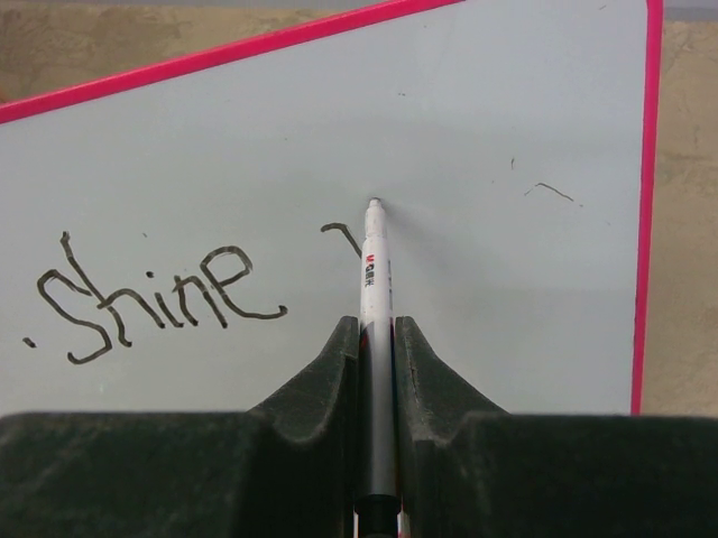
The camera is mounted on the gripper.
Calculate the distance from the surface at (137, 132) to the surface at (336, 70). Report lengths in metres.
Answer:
0.077 m
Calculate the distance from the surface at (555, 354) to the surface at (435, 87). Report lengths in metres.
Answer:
0.148 m
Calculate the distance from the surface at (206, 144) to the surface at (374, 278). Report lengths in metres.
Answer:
0.085 m
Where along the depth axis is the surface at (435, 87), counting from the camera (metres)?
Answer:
0.183 m
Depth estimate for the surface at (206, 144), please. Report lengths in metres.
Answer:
0.187 m
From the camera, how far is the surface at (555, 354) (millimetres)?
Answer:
246 mm
